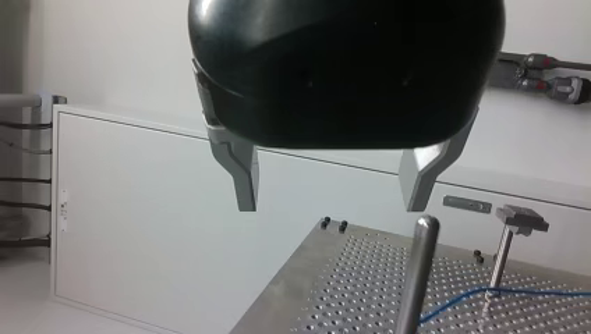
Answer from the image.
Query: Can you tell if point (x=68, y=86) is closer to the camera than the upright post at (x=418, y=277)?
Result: no
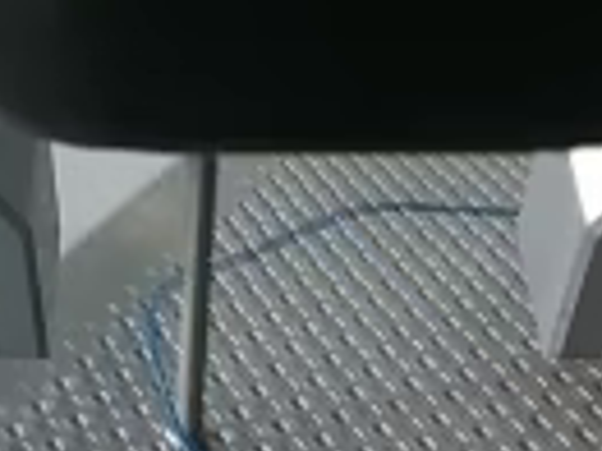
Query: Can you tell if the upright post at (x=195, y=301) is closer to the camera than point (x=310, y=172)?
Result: yes
